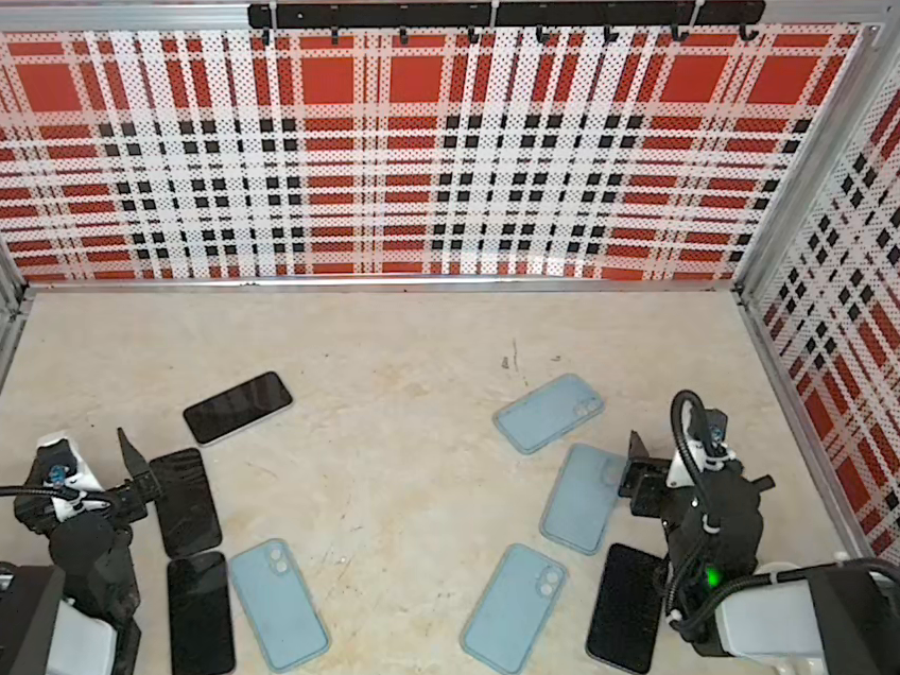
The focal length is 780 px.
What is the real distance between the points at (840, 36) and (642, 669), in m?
0.798
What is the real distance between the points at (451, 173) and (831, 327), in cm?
56.7
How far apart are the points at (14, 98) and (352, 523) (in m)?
0.706
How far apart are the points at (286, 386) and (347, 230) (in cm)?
28.6
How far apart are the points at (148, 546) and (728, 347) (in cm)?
87.6
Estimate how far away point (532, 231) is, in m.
1.230
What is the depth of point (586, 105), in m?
1.047
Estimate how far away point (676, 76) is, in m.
1.010
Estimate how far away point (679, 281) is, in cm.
126.0
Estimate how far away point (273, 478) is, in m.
1.013
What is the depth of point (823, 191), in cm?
108.9
